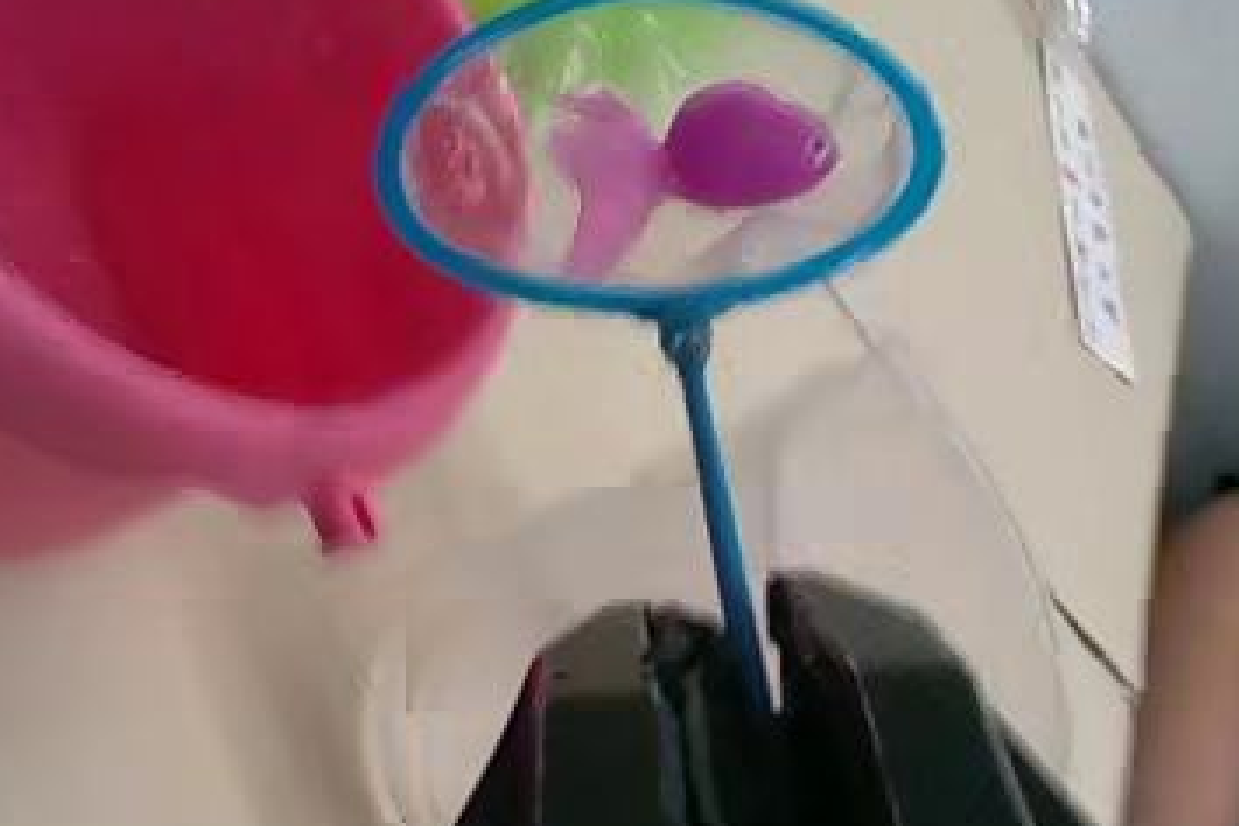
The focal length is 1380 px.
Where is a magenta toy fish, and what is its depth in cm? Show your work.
Pixel: (743, 145)
Opposite edges: (576, 188), (836, 149)
Apparent size = sqrt((836 - 576)^2 + (188 - 149)^2) = 263 px
Real size ≈ 3.5 cm
Distance = focal length * real size / apparent size = 1380 * 3.5 / 263 = 18.4 cm
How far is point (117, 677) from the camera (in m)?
0.26
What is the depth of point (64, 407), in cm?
17.0
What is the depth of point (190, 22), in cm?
22.8
